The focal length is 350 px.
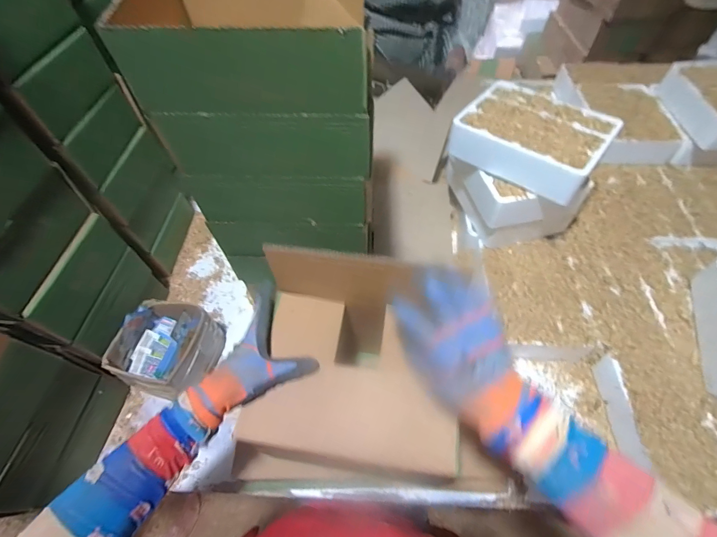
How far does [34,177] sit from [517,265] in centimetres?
78.8

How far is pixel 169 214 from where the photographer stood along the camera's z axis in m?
0.781

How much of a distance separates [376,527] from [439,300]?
956 mm

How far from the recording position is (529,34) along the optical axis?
1.993 m

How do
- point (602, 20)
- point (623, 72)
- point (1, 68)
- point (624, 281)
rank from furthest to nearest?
1. point (602, 20)
2. point (623, 72)
3. point (624, 281)
4. point (1, 68)

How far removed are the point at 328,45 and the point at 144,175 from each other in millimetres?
451

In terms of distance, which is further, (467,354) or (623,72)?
(623,72)

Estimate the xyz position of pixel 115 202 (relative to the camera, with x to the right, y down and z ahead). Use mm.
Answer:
(-445, -121, 650)

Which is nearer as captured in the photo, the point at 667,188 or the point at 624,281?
the point at 624,281

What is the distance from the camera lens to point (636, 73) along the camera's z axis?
3.537 feet

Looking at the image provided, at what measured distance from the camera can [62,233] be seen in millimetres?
506

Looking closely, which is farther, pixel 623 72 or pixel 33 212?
pixel 623 72

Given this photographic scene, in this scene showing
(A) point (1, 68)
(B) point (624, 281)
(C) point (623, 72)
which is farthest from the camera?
(C) point (623, 72)

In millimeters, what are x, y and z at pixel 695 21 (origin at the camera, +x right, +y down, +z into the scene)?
(1427, -1048, 1502)

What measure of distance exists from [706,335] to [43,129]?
1.076 m

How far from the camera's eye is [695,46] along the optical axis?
63.06 inches

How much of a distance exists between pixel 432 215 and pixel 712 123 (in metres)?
0.623

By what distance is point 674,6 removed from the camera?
4.711 feet

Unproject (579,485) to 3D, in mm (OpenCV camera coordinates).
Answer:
(173, 170, 277)

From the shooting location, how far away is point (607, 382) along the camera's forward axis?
24.32 inches

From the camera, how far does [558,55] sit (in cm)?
171.4

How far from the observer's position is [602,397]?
629mm

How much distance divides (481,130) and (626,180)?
482 mm
